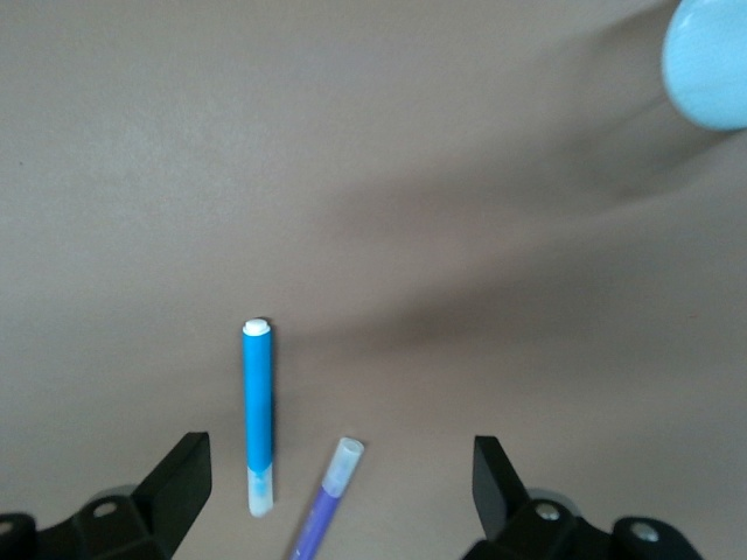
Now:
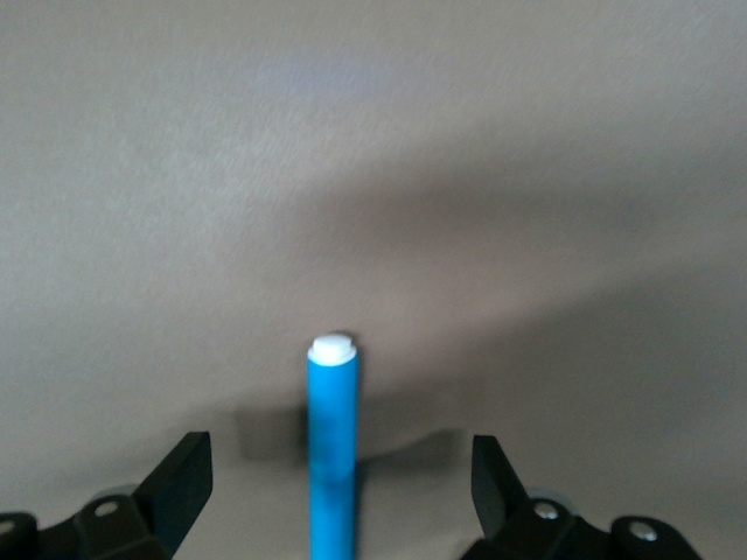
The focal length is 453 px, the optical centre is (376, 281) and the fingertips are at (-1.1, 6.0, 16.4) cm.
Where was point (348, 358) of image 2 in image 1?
[264, 332]
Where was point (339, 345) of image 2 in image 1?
[260, 324]
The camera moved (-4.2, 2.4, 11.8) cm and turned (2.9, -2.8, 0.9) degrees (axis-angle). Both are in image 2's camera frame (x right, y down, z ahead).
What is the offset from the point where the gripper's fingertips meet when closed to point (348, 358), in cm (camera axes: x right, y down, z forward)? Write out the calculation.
Same point in image 1: (264, 332)
Lens distortion: small
Corrected for the turn = (264, 332) rotated by (-2.9, 2.8, -0.9) degrees = (288, 356)
Shift in x = 288 - 348 = -60 px
Pixels from centre = 288 - 376 = -88 px
Depth = (focal length * move right - pixels from centre * move ahead) / shift = (453 * (-4.2) - (-88) * 11.8) / (-60) = (-1902.6 - (-1038.4)) / (-60) = -864.2 / (-60) = 14.4 cm
Right of the camera = (x - centre x) * depth / focal length = (348 - 376) * 14.4 / 453 = -0.9 cm
Down from the camera = (y - centre y) * depth / focal length = (358 - 281) * 14.4 / 453 = 2.4 cm
Offset = (right, down, depth) - fingertips = (-0.9, 2.4, 14.4) - (-1.1, 6.0, 16.4) = (0.2, -3.6, -2.0) cm
Would closing now pinch that exact spot? no
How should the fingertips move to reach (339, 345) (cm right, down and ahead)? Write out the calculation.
Same point in image 1: (260, 324)
Lens distortion: small
Corrected for the turn = (260, 324) rotated by (-2.9, 2.8, -0.9) degrees = (284, 348)
Shift in x = 284 - 339 = -55 px
Pixels from centre = 284 - 376 = -92 px
Depth = (focal length * move right - pixels from centre * move ahead) / shift = (453 * (-4.2) - (-92) * 11.8) / (-55) = (-1902.6 - (-1085.6)) / (-55) = -817 / (-55) = 14.9 cm
Right of the camera = (x - centre x) * depth / focal length = (339 - 376) * 14.9 / 453 = -1.2 cm
Down from the camera = (y - centre y) * depth / focal length = (345 - 281) * 14.9 / 453 = 2.1 cm
Offset = (right, down, depth) - fingertips = (-1.2, 2.1, 14.9) - (-1.1, 6.0, 16.4) = (-0.1, -3.9, -1.5) cm
Would closing now pinch that exact spot? no
